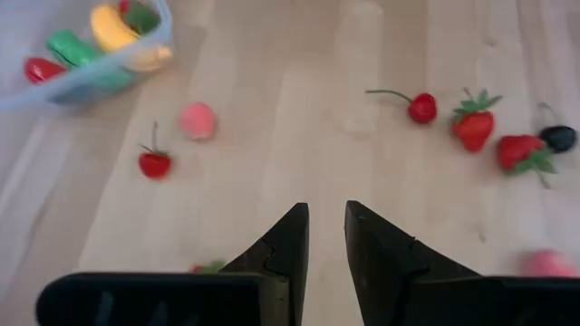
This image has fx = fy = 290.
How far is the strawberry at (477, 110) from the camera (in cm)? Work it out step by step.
Actual span ≈ 5.1 cm
Edges: (463, 144), (486, 90)
Apparent span = √((486 - 463)² + (144 - 90)²) = 59 px
Distance = focal length × actual span / apparent span = 290 × 5.1 / 59 = 25.1 cm
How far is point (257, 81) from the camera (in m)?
0.291
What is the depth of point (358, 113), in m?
0.277
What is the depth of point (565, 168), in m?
0.254
